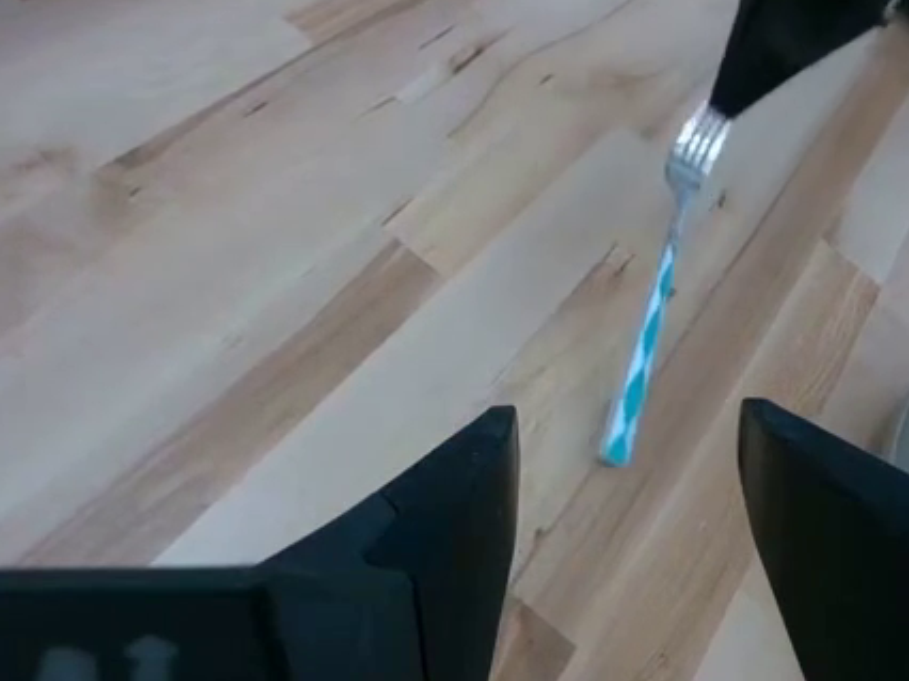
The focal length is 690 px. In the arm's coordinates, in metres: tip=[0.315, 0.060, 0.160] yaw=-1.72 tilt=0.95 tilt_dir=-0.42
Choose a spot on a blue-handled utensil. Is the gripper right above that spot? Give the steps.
Blue-handled utensil: at (645, 346)
Going straight down, the gripper lands at: (425, 601)
Gap right in the image ~ 0.086 m
Gap up in the image ~ 0.113 m
Image right, in the arm's axes = (cos(yaw), sin(yaw)) = (cos(-1.72), sin(-1.72)) = (-0.149, -0.989)
Image up, in the arm's axes = (-sin(yaw), cos(yaw)) = (0.989, -0.149)
Move = gap right * image right + gap up * image up = 0.086 * (-0.149, -0.989) + 0.113 * (0.989, -0.149) = (0.099, -0.102) m
Target = tip + move = (0.315, 0.060) + (0.099, -0.102) = (0.414, -0.042) m
Distance to move = sqrt(0.099**2 + (-0.102)**2) = 0.142 m
Lined up (within 0.02 m)? 0.142 >= 0.02, so no
